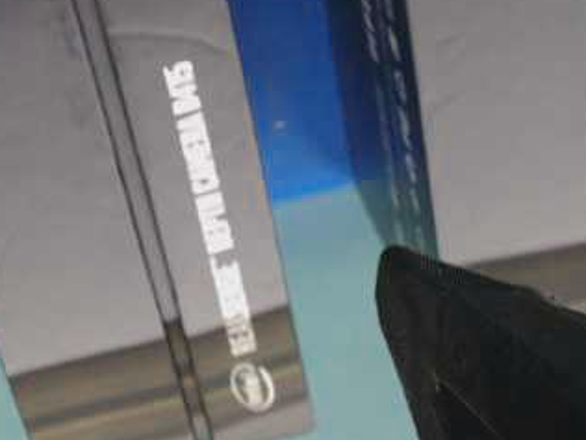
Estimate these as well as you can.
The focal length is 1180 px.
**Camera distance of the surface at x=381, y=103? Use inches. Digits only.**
9.4

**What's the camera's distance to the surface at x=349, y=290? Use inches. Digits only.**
13.1

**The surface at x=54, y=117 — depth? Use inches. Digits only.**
7.6

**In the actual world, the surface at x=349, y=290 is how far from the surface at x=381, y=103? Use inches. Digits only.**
4.1

